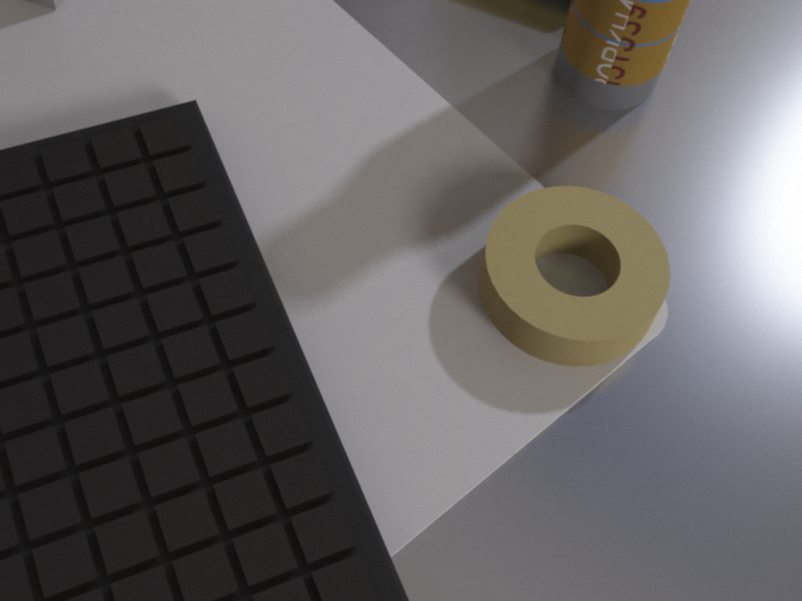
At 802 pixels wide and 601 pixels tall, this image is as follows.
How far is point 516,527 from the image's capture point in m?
0.361

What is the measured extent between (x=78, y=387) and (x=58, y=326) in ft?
0.083

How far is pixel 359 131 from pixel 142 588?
20.8 centimetres

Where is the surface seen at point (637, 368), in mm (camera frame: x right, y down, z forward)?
(87, 25, 397)

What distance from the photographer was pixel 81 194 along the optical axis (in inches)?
15.59

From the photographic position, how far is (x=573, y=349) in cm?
38.2

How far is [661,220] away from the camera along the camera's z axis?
434 mm

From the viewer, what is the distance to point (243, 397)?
14.13 inches

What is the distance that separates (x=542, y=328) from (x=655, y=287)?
0.047m

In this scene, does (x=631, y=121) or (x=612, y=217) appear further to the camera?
(x=631, y=121)

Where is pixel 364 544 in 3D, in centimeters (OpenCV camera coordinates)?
(-1.1, 7.7, 33.7)

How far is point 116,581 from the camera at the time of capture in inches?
12.68

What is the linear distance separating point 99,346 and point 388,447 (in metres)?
0.105

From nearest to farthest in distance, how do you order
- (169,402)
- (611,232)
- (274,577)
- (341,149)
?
1. (274,577)
2. (169,402)
3. (611,232)
4. (341,149)

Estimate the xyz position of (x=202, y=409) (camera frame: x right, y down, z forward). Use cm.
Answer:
(-6.6, 3.6, 35.4)

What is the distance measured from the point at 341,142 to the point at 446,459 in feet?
0.476

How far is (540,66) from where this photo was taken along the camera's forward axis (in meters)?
0.475

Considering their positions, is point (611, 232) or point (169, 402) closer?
point (169, 402)

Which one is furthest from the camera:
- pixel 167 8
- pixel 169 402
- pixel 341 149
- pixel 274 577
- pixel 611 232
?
pixel 167 8

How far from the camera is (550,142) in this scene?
452mm

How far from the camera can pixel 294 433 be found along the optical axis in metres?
0.352

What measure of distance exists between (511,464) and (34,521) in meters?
0.157
